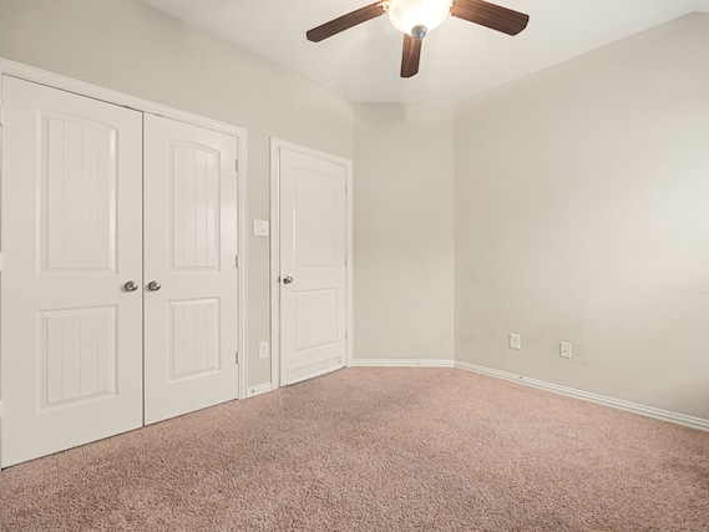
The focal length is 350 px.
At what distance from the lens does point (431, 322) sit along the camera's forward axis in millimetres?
3535

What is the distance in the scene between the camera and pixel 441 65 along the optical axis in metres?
2.87

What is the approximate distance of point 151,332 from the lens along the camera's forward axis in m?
2.33

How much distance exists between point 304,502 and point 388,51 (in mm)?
2968

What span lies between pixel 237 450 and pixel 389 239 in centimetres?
228

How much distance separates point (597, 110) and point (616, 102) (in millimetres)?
121

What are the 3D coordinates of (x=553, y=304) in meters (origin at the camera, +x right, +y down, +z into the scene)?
(1.65, 0.32, 2.82)

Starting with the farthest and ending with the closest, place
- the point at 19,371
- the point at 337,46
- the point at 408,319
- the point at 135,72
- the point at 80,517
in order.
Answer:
the point at 408,319
the point at 337,46
the point at 135,72
the point at 19,371
the point at 80,517

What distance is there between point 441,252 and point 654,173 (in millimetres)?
1758

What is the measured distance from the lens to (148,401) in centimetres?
232

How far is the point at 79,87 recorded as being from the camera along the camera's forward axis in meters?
2.06

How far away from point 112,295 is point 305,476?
1.55 meters

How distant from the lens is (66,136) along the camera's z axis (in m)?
2.03

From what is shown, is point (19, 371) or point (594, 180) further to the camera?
point (594, 180)

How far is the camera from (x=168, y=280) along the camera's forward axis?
241 centimetres

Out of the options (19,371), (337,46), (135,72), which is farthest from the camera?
(337,46)

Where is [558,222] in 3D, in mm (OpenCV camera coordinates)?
(1676, -355, 2794)

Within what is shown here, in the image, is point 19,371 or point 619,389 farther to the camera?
point 619,389

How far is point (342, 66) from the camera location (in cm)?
295

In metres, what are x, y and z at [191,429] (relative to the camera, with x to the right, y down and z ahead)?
(-1.02, 1.03, 2.26)

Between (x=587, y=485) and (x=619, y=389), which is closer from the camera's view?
(x=587, y=485)

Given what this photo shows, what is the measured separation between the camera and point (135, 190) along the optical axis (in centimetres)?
226

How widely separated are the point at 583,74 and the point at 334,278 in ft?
8.73
